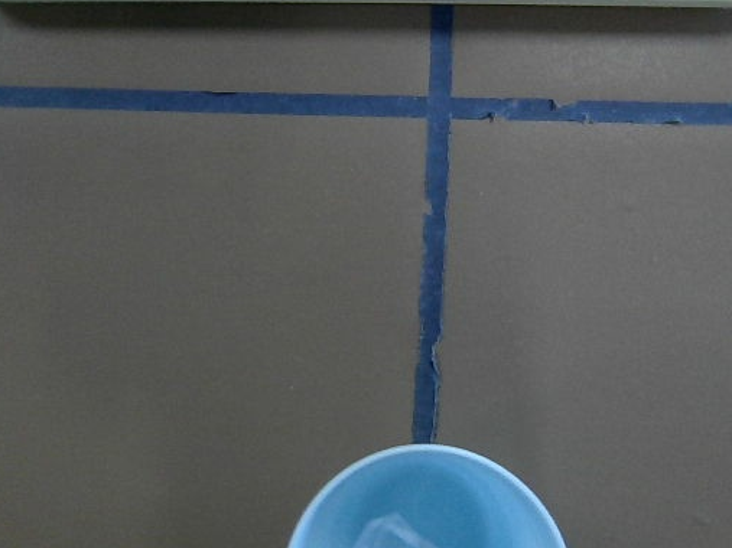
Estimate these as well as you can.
[request] Can you tell how far the spot at pixel (58,45) is from the camera?
[reply] approx. 30.8 centimetres
[request] Can you tell how far the spot at pixel (670,77) is from the camera?
[reply] approx. 27.9 centimetres
[request] Can you tell how far the spot at pixel (360,452) is from the camera?
[reply] approx. 26.3 centimetres
[request] Can you tell how far the spot at pixel (32,84) is from the camera?
[reply] approx. 30.6 centimetres
[request] Can you tell how far the spot at pixel (406,155) is from the camera?
[reply] approx. 28.4 centimetres
[request] Can you tell how far the spot at pixel (185,449) is from the camera?
[reply] approx. 27.0 centimetres
[request] depth from camera for the spot at pixel (103,51)
[reply] approx. 30.5 centimetres
[request] Next, the distance between the spot at pixel (58,45) and the spot at pixel (185,449).
[reply] approx. 18.8 centimetres
